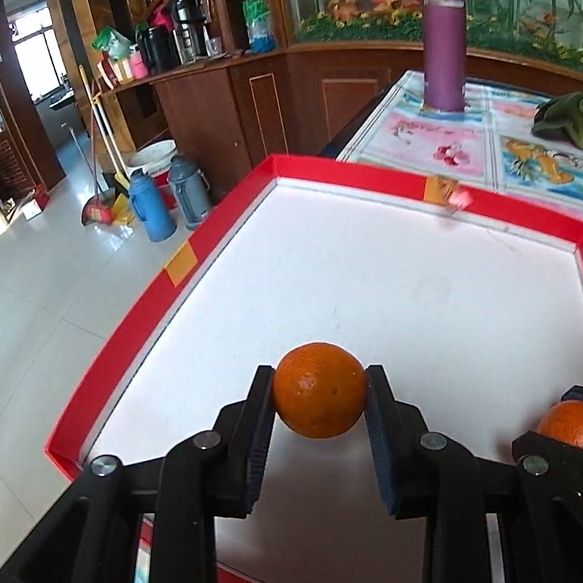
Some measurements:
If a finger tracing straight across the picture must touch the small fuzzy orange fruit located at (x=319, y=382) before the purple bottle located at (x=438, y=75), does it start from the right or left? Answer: Left
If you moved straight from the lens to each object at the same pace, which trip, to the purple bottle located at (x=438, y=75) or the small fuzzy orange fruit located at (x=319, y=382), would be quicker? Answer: The small fuzzy orange fruit
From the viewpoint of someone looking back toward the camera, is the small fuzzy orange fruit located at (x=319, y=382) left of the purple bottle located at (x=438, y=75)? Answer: No
